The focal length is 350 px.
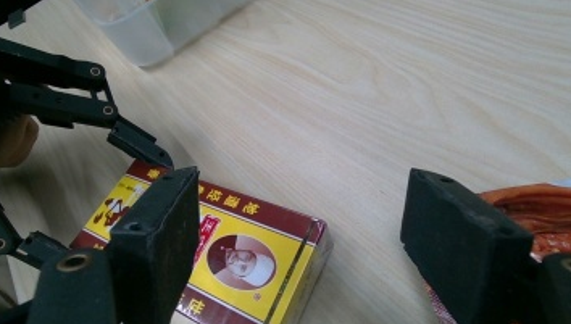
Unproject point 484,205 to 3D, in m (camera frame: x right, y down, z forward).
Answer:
(0.044, 0.010, 0.079)

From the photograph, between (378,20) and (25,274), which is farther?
(378,20)

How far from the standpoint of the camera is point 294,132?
8.40 inches

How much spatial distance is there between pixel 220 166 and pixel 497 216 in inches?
6.38

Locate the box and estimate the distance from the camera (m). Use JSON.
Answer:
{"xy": [239, 265], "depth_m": 0.146}

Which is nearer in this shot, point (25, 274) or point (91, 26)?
point (25, 274)

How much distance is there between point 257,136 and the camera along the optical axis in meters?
0.219

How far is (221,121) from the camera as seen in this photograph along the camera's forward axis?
0.235 metres

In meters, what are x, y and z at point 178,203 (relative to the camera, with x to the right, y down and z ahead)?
(-0.025, 0.010, 0.080)

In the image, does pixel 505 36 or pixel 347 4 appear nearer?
pixel 505 36

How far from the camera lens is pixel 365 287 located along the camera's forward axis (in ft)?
0.500

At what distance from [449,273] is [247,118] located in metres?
0.170

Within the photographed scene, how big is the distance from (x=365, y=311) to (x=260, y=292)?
0.149ft

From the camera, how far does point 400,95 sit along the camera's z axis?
210mm

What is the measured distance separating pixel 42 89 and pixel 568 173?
251 millimetres

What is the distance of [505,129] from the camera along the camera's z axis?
7.09 inches

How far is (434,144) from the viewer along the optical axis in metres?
0.185

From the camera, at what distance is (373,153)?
19.1 centimetres
